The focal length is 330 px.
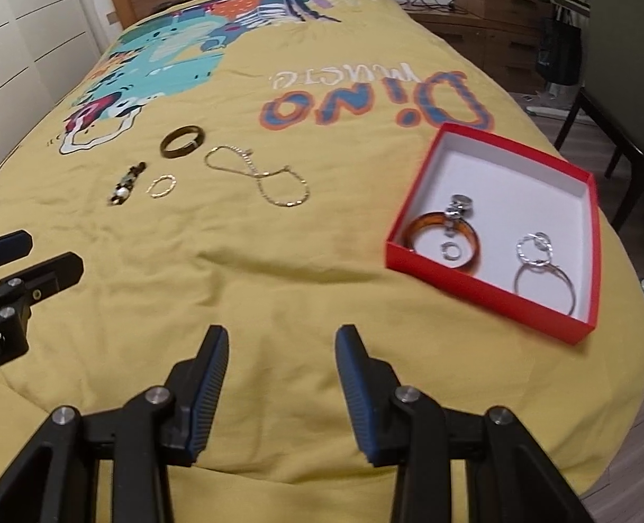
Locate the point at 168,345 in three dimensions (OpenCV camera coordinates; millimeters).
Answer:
(-130, 74, 251)

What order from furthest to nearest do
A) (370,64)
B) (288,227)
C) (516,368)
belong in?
(370,64), (288,227), (516,368)

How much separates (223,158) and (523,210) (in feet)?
1.24

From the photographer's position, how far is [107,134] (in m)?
0.53

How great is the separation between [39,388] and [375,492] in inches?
13.22

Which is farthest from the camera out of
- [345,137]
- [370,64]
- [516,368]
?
[370,64]

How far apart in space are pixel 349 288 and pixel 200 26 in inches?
53.91

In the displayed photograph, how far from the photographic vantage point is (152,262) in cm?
31.2

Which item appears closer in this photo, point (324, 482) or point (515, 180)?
point (324, 482)

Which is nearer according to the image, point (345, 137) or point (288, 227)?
point (288, 227)

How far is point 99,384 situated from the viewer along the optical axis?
0.23 metres

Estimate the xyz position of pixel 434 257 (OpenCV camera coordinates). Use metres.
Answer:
(0.106, -0.003, 0.292)

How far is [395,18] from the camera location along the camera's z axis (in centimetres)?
88.0

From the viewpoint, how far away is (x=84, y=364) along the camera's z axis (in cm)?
24.5

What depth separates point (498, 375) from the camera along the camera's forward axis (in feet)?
0.71

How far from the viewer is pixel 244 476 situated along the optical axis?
0.20m

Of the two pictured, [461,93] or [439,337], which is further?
[461,93]

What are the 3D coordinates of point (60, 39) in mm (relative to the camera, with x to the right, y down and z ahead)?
(-1446, -1274, 1059)

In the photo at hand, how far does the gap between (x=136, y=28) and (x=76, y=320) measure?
1.65 meters

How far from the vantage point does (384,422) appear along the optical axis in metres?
0.07

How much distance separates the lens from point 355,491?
0.591ft

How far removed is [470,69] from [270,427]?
28.45 inches

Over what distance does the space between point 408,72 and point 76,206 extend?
629 mm
